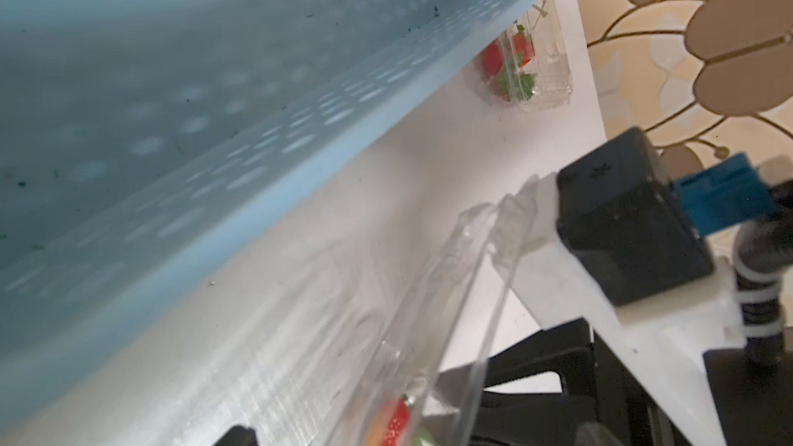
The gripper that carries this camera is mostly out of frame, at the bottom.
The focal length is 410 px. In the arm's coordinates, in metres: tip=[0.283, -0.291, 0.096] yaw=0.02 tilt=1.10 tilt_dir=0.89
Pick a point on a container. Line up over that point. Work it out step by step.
Container: pixel (132, 30)
Where the gripper would land: (237, 410)
Gap right in the image: about -0.052 m
Gap up in the image: about 0.109 m
Image right, in the arm's axes = (cos(yaw), sin(yaw)) = (cos(0.02), sin(0.02)) = (1.000, 0.020)
Image up, in the arm's axes = (-sin(yaw), cos(yaw)) = (-0.020, 1.000)
Move = gap right * image right + gap up * image up = -0.052 * (1.000, 0.020) + 0.109 * (-0.020, 1.000) = (-0.054, 0.108) m
New position = tip + move = (0.283, -0.291) + (-0.054, 0.108) = (0.229, -0.183) m
Distance to move = sqrt((-0.054)^2 + 0.108^2) = 0.121 m
Lined up before moving (within 0.02 m)? 0.121 >= 0.02, so no
